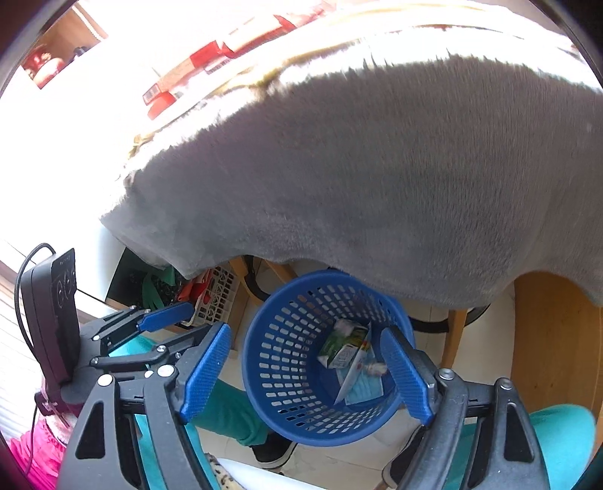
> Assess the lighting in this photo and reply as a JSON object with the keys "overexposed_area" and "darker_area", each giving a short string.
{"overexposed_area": "upper left", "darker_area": "under the table"}
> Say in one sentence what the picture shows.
A wide-angle view shows two blue-padded grippers on either side of a blue plastic basket holding some litter, beneath a table covered with a grey cloth.
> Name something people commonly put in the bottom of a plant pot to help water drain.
Gravel or small stones
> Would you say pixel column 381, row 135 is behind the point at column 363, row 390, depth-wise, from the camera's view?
nope
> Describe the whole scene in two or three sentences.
Two hand-held grippers with blue pads reach toward a blue perforated plastic basket with some litter inside, which sits below a table draped in a fuzzy grey cloth. Someone wearing teal trousers and dark shoes is visible at the bottom, and a bit of pink clothing shows at the lower left. Wooden legs, a pale floor and some red and white items on top of the table can also be seen.
